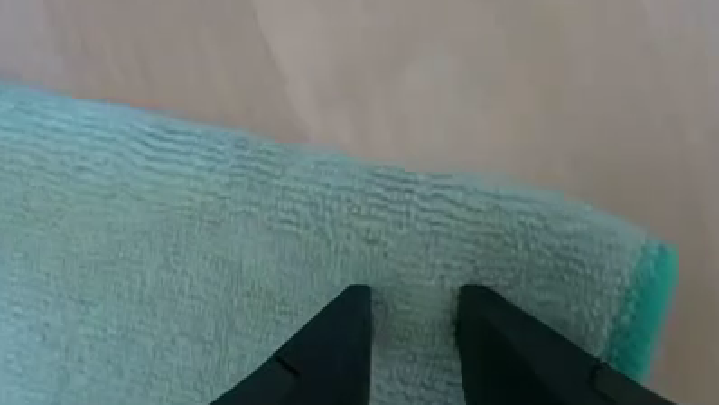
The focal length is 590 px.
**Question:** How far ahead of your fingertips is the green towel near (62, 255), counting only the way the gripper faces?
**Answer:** 0.018m

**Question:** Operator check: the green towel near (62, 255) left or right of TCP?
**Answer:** left

